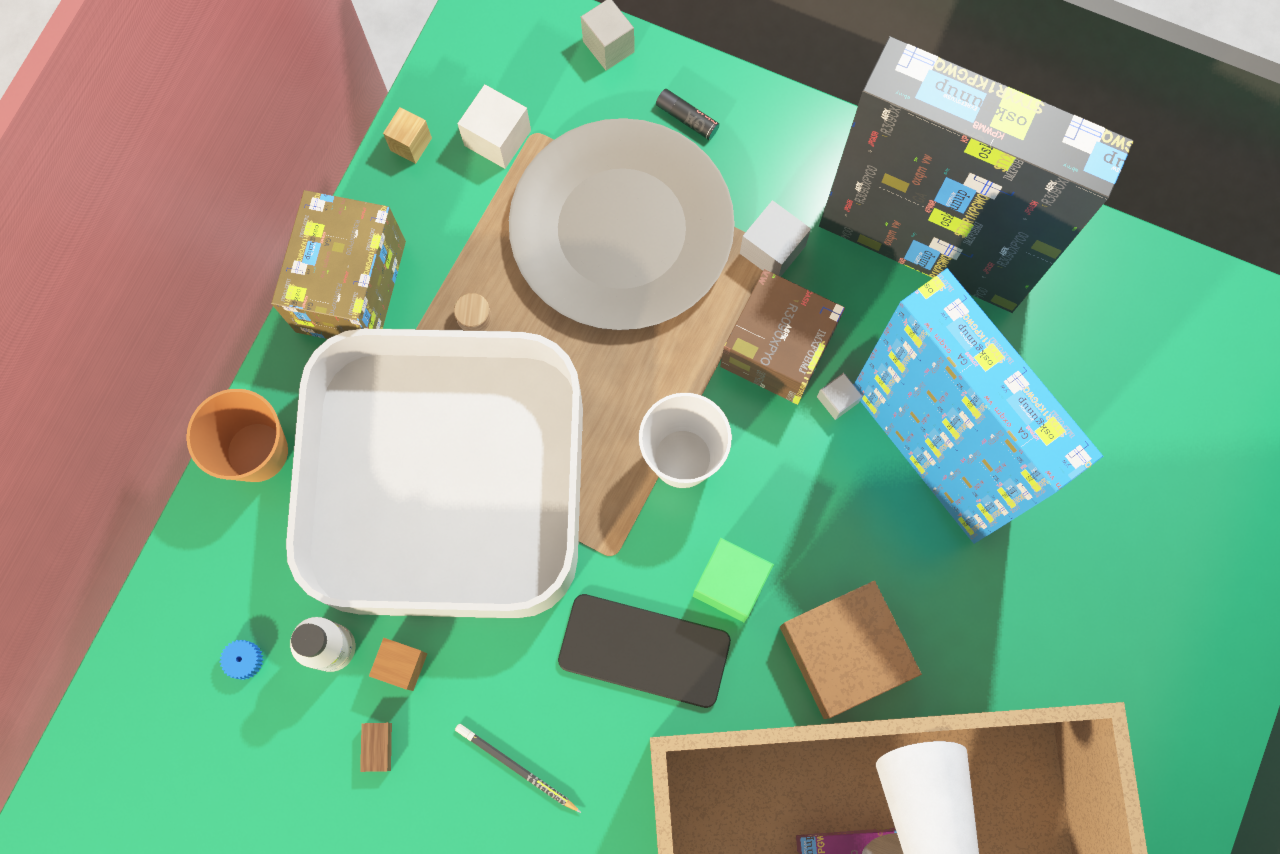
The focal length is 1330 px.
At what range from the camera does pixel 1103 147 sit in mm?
1100

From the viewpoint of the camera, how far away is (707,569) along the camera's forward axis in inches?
49.79

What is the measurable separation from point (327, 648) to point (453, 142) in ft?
1.821

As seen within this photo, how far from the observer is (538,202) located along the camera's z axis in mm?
1398

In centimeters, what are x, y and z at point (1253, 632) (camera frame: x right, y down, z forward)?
(59.9, 20.1, 130.3)

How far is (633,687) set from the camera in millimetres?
1287

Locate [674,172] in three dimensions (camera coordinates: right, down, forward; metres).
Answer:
(0.036, -0.269, 1.408)

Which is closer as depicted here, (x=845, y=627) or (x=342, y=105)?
(x=845, y=627)

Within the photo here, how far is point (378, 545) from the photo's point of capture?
1.323 metres

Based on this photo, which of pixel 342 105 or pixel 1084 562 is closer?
pixel 1084 562

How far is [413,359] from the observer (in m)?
1.368

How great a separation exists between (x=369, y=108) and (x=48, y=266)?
2.349 feet

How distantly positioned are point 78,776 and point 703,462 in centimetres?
67.5

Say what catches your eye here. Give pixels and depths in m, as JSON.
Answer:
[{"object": "bin", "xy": [437, 474], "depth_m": 1.340}]

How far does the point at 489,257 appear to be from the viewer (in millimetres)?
1397

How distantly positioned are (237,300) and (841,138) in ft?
2.843

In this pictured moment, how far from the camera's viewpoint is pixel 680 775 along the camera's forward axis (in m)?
1.272

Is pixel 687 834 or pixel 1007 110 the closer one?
pixel 1007 110
